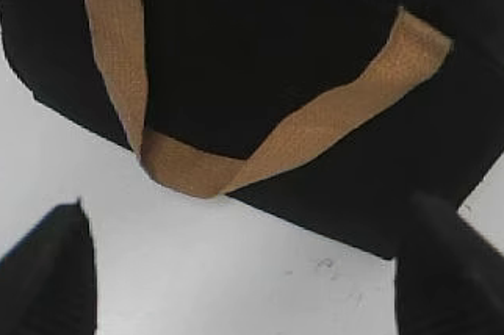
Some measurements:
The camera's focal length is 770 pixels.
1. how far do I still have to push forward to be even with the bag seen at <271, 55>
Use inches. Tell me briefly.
Roughly 7.8 in ahead of the tips.
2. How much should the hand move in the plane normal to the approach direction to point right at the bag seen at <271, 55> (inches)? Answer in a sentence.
Go 0.5 in right and 1.6 in down.
